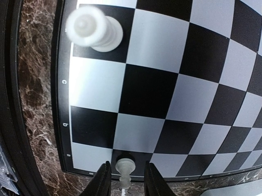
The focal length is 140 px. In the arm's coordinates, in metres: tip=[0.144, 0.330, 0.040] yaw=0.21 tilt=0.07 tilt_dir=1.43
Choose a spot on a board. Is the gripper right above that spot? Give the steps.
Board: pixel (163, 81)
Going straight down, the gripper lands at: (127, 165)
Offset right in the picture ~ 0.021 m
Offset up in the picture ~ 0.062 m
Picture right, in the arm's axes = (cos(yaw), sin(yaw)) = (cos(0.21), sin(0.21)) = (0.978, 0.208)
Picture up, in the arm's axes = (-sin(yaw), cos(yaw)) = (-0.208, 0.978)
Move = offset right * picture right + offset up * picture up = 0.021 * (0.978, 0.208) + 0.062 * (-0.208, 0.978) = (0.008, 0.065) m
Target = tip + move = (0.144, 0.330) + (0.008, 0.065) = (0.152, 0.395) m
Length of the move = sqrt(0.008**2 + 0.065**2) = 0.065 m
Lined up (within 0.02 m)? 0.065 >= 0.02, so no
